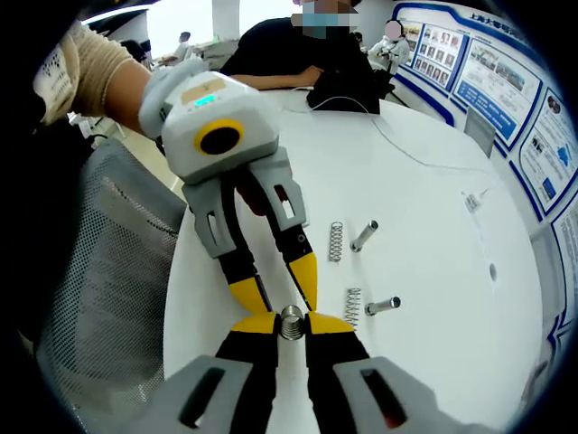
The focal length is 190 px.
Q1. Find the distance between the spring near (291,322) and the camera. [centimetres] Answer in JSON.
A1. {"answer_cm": 11.3}

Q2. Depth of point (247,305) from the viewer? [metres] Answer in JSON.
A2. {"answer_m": 0.128}

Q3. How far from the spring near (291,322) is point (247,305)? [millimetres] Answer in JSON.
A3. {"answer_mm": 36}

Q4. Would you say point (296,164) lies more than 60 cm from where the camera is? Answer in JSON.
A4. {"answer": false}

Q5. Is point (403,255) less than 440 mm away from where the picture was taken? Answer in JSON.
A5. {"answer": true}

